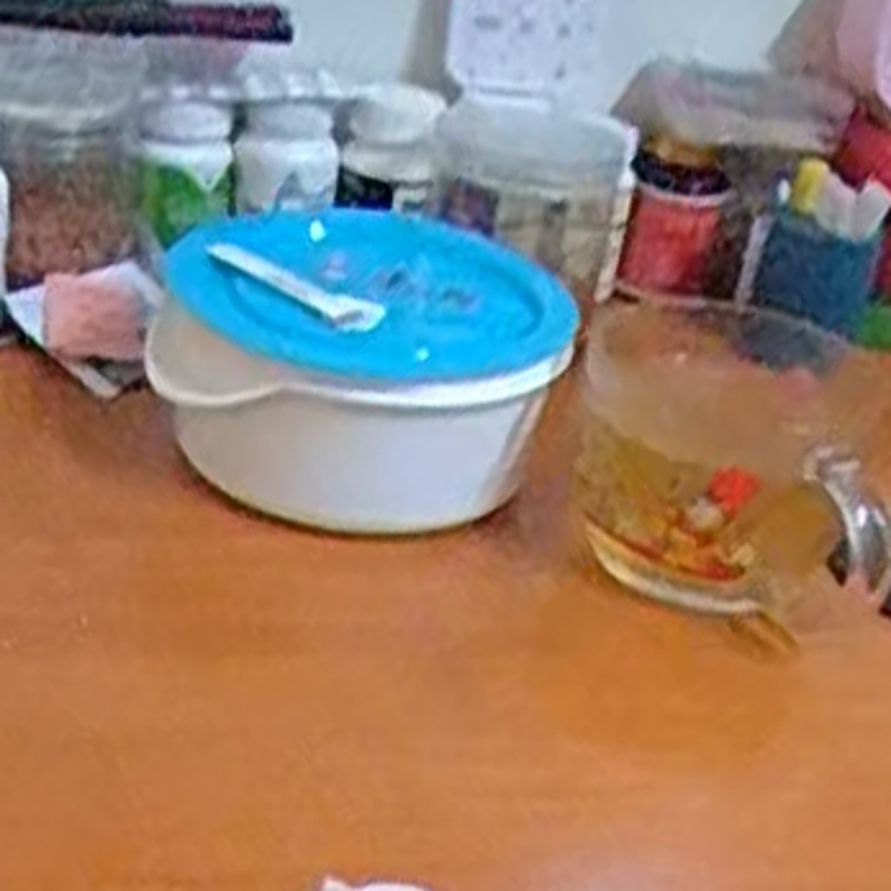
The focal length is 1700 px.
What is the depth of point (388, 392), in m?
0.633
